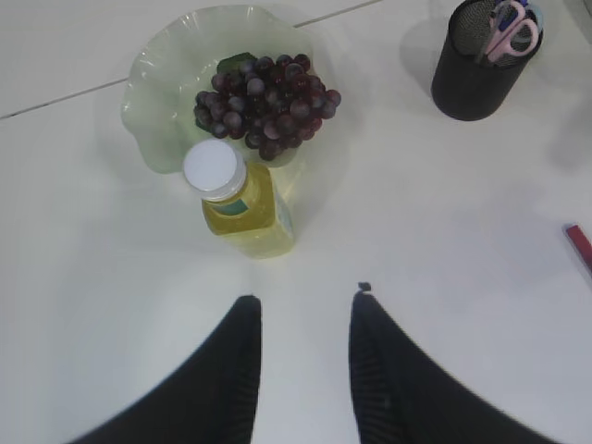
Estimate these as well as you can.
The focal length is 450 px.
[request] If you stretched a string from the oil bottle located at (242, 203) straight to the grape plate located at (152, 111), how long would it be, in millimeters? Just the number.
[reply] 250
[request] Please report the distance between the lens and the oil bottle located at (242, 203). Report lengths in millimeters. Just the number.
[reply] 341
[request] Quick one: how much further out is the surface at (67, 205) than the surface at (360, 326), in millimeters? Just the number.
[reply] 442
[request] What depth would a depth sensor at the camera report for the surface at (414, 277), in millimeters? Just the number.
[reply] 464
